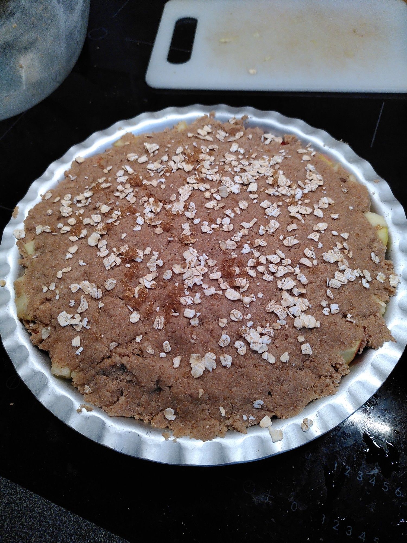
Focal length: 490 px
**Is the cutting board handle hole more than 0.2 meters from where the picture was taken? Answer in JSON.**
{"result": true}

**Where along the depth axis is the surface at (167, 386), counting from the camera? Report lengths in metres. Answer in JSON.**
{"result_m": 0.292}

**Depth-wise, which is further back, the surface at (376, 56) or the crumbly brown topping texture? Answer in JSON.**
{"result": "surface at (376, 56)"}

